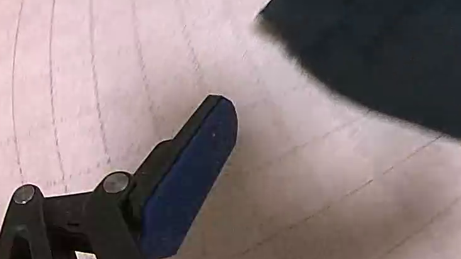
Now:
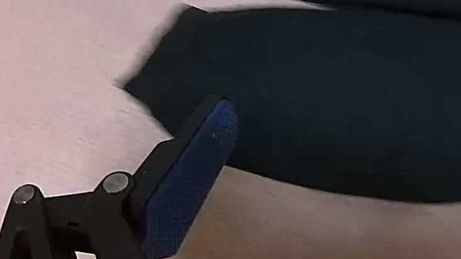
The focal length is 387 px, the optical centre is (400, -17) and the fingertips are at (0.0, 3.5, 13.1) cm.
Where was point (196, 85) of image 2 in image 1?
[332, 21]
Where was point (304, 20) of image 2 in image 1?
out of view
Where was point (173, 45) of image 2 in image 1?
out of view
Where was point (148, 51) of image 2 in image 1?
out of view
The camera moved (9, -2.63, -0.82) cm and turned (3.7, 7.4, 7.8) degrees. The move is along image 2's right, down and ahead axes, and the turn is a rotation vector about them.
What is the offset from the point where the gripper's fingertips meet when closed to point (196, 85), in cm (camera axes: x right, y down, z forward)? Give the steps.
Match in image 1: (332, 21)
Lens distortion: too large to triangulate
Depth ≈ 24.8 cm
Right of the camera ≈ -15.0 cm
Down from the camera ≈ 7.4 cm
From the fingertips = (right, down, depth) − fingertips = (-15.0, 7.4, 24.8) − (0.0, 3.5, 13.1) = (-15.0, 3.9, 11.7) cm
Would closing now pinch that exact spot? no
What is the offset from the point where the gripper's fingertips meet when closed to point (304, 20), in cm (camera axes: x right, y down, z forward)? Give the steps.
Match in image 1: out of view, so can't triangulate
Depth ≈ 32.2 cm
Right of the camera ≈ -8.2 cm
Down from the camera ≈ 3.1 cm
From the fingertips = (right, down, depth) − fingertips = (-8.2, 3.1, 32.2) − (0.0, 3.5, 13.1) = (-8.2, -0.4, 19.1) cm
Would closing now pinch that exact spot? no
